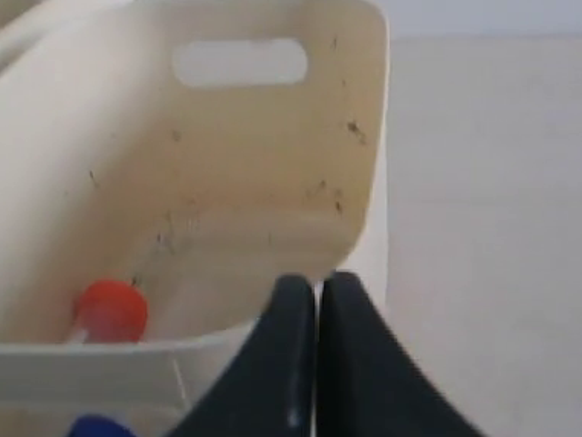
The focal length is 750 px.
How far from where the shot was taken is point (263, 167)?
0.456 m

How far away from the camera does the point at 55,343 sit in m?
0.394

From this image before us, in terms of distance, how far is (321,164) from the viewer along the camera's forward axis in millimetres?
447

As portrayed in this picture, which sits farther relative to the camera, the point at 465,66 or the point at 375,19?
the point at 465,66

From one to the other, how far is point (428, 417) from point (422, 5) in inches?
24.06

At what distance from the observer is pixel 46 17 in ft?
1.431

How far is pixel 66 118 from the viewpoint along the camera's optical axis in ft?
1.300

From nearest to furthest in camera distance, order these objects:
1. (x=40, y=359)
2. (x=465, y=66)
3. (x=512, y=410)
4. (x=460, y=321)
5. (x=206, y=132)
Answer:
(x=40, y=359), (x=512, y=410), (x=460, y=321), (x=206, y=132), (x=465, y=66)

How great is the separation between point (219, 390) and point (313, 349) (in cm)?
1.6

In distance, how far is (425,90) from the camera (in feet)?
1.941

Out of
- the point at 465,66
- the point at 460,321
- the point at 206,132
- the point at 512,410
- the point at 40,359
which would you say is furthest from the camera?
the point at 465,66

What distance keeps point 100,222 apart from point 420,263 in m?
0.183

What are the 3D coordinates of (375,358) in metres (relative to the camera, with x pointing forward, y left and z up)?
(0.091, -0.010, -0.016)

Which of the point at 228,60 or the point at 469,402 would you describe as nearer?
the point at 469,402

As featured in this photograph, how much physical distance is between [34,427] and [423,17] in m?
0.460

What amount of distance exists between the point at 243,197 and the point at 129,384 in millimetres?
278

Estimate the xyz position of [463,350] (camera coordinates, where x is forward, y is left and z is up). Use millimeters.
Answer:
(376, -84, -64)

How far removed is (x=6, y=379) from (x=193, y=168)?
26.1 cm

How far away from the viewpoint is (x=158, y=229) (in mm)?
472

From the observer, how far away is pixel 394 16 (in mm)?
657

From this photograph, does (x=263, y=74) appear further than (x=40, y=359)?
Yes

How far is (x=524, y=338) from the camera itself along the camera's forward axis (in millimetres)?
377

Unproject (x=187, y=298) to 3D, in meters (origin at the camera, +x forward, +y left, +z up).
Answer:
(0.423, 0.056, -0.043)
